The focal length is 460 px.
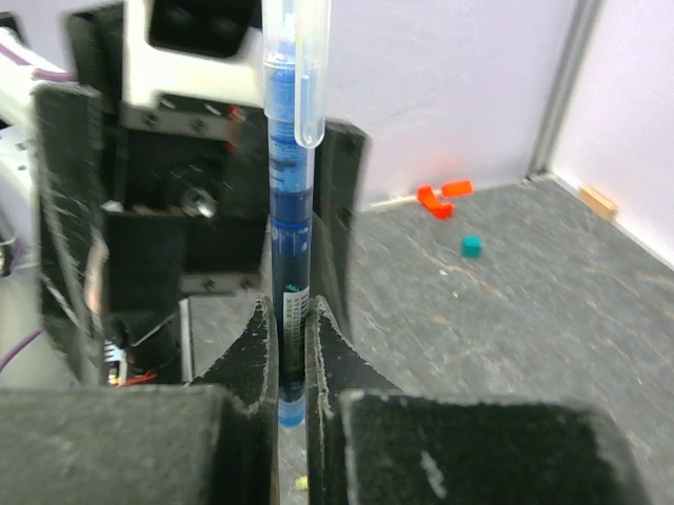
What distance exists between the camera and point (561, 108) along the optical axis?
87.8 centimetres

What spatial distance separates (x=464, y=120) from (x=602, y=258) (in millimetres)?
333

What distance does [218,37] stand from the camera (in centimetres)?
18.2

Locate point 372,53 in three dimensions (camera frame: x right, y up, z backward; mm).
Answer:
(55, 318, -731)

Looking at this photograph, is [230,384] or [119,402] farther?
[230,384]

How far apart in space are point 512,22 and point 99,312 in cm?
82.1

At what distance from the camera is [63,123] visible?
14.9 cm

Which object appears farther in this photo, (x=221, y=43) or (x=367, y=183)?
(x=367, y=183)

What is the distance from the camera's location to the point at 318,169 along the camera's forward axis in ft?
0.664

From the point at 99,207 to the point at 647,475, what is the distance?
0.557 meters

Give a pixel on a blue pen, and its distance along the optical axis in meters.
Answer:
[290, 221], 0.107 meters

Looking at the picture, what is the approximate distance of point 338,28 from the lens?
693mm

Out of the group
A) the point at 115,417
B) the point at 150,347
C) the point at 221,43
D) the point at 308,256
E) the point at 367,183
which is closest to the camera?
the point at 115,417

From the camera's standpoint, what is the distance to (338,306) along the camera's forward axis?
0.632ft

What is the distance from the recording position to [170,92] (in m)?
0.185

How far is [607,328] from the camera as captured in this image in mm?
619

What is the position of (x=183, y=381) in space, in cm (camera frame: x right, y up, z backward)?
(-19.3, -16.2, -55.7)

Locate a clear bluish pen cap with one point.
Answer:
[298, 74]

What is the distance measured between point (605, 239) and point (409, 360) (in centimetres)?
41.5
